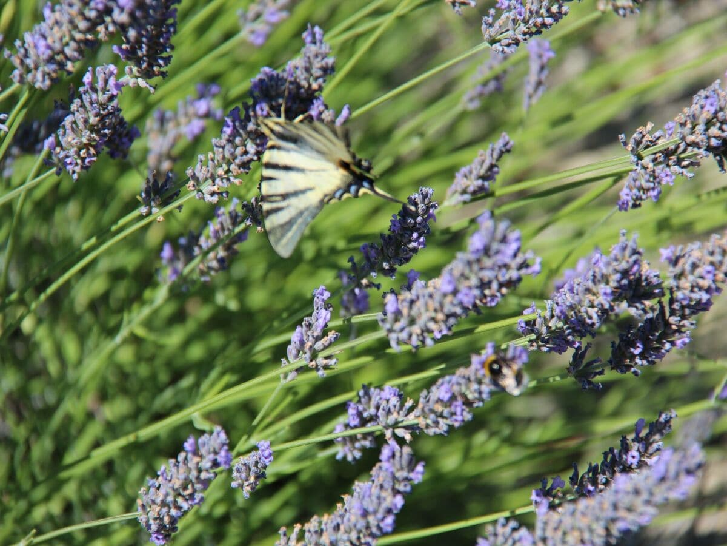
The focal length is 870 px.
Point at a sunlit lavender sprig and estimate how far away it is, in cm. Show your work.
Pixel: (432, 401)
Edges: (335, 440), (527, 360)
Span in the image = √((527 - 335)² + (440 - 360)²) = 208 px
Physical span ≈ 7.1 cm
Depth = focal length · physical span / span in the image = 870 · 7.1 / 208 = 29.7 cm
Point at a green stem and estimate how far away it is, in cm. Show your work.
Pixel: (418, 80)
Edges: (351, 115), (487, 43)
Span in the image = √((487 - 351)² + (115 - 43)²) = 154 px
Physical span ≈ 6.0 cm
Depth = focal length · physical span / span in the image = 870 · 6.0 / 154 = 33.9 cm
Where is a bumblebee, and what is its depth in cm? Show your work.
Pixel: (504, 374)
Edges: (486, 358), (522, 389)
Span in the image = √((522 - 486)² + (389 - 358)²) = 48 px
Physical span ≈ 1.5 cm
Depth = focal length · physical span / span in the image = 870 · 1.5 / 48 = 27.2 cm
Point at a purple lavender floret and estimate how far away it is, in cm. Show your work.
Pixel: (262, 104)
Edges: (197, 197), (326, 44)
Span in the image = √((326 - 197)² + (197 - 44)²) = 200 px
Physical span ≈ 7.3 cm
Depth = focal length · physical span / span in the image = 870 · 7.3 / 200 = 31.8 cm
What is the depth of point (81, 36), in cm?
30.2
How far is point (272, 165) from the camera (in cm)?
30.3
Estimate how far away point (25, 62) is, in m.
0.310
